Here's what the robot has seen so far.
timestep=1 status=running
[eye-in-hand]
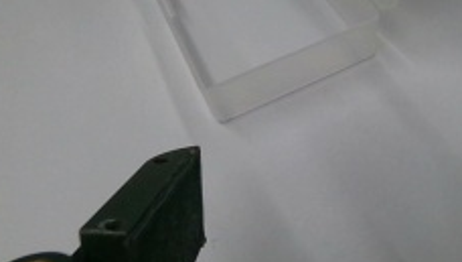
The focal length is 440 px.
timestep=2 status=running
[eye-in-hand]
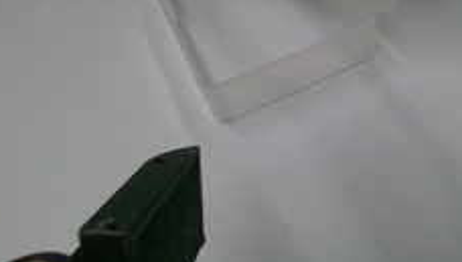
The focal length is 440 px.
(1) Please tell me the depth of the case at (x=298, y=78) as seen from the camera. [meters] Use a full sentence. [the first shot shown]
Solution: The range from the camera to the case at (x=298, y=78) is 0.164 metres.
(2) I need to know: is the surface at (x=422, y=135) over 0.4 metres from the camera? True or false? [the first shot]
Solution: false
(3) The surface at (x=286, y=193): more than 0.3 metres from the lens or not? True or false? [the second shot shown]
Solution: false
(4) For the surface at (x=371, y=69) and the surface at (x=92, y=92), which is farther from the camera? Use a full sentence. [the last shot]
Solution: Out of the surface at (x=371, y=69) and the surface at (x=92, y=92), the one further from the camera is the surface at (x=92, y=92).
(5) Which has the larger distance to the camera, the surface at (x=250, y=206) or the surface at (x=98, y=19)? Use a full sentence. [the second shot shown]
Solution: Out of the surface at (x=250, y=206) and the surface at (x=98, y=19), the one further from the camera is the surface at (x=98, y=19).
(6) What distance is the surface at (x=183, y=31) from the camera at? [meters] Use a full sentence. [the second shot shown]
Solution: The z-distance from the camera to the surface at (x=183, y=31) is 0.208 metres.
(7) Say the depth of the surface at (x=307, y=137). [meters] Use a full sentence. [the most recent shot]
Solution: The z-distance from the camera to the surface at (x=307, y=137) is 0.157 metres.
